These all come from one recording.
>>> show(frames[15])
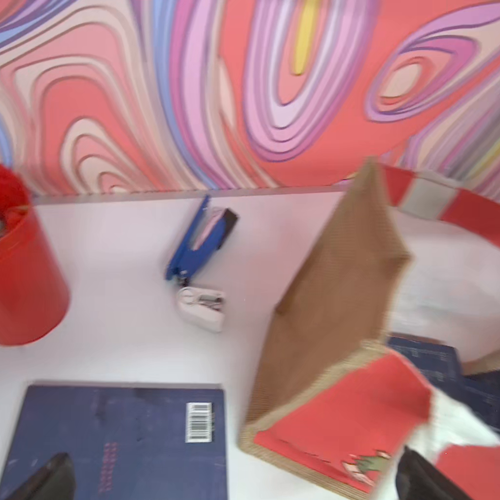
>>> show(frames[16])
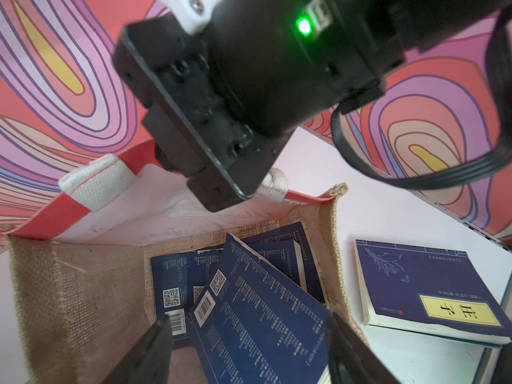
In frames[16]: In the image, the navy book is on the right.
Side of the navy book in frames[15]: left.
